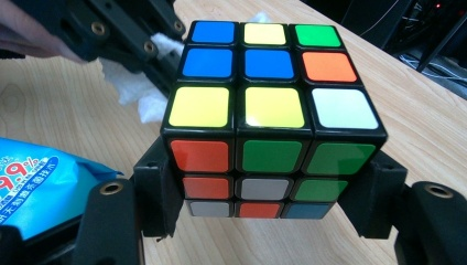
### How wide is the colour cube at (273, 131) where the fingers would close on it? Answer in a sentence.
The colour cube at (273, 131) is roughly 2.0 inches across.

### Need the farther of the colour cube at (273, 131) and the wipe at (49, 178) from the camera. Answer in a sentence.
Of the colour cube at (273, 131) and the wipe at (49, 178), the more remote from the camera is the wipe.

